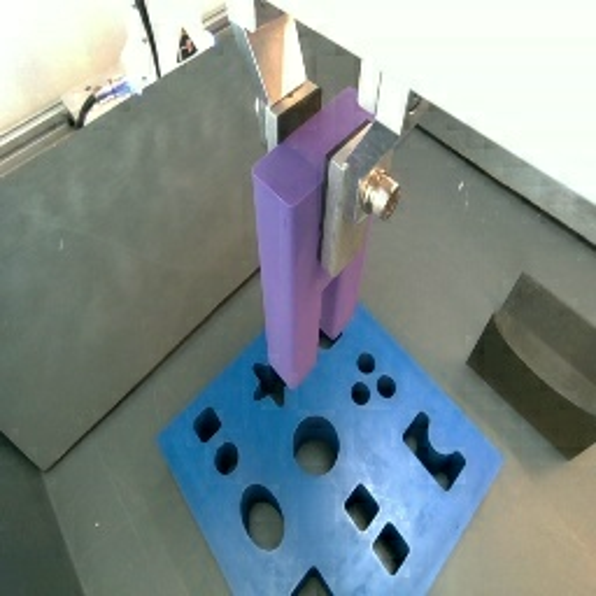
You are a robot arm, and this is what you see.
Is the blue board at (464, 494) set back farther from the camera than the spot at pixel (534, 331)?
no

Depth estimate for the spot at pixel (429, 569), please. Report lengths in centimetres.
28.8 centimetres

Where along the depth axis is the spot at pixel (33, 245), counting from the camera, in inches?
13.2 inches

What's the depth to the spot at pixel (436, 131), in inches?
23.4 inches

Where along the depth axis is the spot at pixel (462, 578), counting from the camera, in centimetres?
32.6 centimetres

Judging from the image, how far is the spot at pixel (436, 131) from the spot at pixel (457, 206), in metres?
0.124 metres

